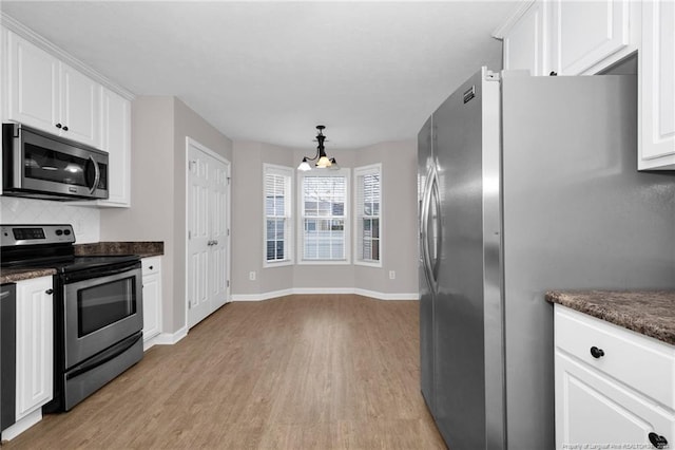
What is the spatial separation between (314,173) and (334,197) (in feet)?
1.70

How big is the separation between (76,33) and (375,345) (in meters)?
3.42

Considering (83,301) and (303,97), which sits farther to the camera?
(303,97)

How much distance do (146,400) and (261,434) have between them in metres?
0.93

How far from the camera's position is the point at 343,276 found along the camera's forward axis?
19.4 ft

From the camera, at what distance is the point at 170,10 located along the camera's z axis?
2.09 metres

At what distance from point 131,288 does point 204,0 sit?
7.20 feet

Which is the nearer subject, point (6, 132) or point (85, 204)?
point (6, 132)

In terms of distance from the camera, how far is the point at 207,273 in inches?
173

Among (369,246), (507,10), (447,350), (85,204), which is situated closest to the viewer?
(447,350)

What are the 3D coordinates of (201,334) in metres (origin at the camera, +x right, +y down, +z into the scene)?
(-1.46, 1.17, 3.74)

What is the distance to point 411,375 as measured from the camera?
106 inches

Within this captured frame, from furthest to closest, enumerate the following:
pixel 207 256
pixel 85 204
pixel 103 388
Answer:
pixel 207 256 → pixel 85 204 → pixel 103 388

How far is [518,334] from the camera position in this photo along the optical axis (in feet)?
4.53

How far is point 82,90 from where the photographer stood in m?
2.82

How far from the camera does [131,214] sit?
345 cm

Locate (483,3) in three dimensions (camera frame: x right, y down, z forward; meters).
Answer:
(0.85, -1.28, 2.02)

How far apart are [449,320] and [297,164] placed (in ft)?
15.2

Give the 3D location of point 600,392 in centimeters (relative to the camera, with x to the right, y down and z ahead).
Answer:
(85, 54, 112)

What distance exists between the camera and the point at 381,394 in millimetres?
2395

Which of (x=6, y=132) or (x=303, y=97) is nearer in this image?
(x=6, y=132)

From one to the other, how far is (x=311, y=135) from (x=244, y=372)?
10.9 ft

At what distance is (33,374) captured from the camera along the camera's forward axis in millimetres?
1980
